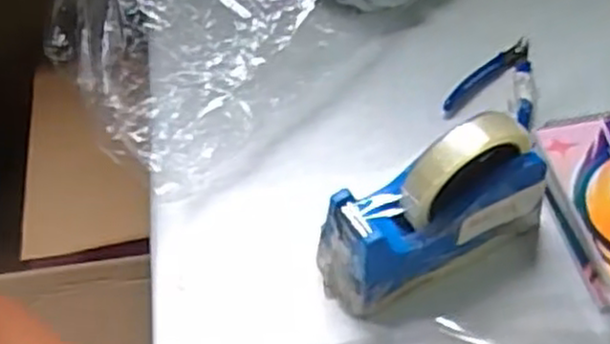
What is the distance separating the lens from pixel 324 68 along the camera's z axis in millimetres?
657

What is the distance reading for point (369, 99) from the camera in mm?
651

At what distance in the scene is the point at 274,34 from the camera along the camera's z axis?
0.599 metres

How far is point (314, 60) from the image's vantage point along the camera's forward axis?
0.657 m

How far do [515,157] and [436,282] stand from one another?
0.357ft

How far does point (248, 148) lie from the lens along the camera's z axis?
61.9 centimetres

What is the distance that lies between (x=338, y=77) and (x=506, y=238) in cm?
19.9

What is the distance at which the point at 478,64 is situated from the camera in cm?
66.8

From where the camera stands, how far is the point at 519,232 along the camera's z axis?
22.50 inches

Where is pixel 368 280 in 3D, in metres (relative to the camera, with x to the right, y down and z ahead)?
(0.041, 0.070, 0.508)

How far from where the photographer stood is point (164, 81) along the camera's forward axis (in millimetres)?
603

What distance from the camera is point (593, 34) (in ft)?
2.305

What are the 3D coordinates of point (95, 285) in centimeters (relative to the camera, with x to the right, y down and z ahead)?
(-19.7, 10.4, 69.9)

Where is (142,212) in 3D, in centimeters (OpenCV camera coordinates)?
(-16.4, 3.9, 74.5)
